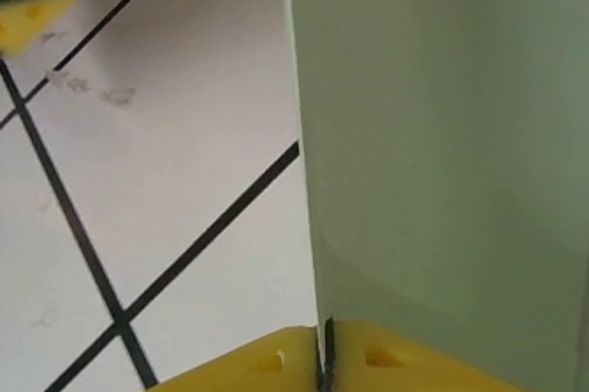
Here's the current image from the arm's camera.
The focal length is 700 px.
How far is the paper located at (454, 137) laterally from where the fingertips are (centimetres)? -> Approximately 2.7 cm right.
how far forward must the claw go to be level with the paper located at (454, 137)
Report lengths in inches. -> It's 2.3 in.
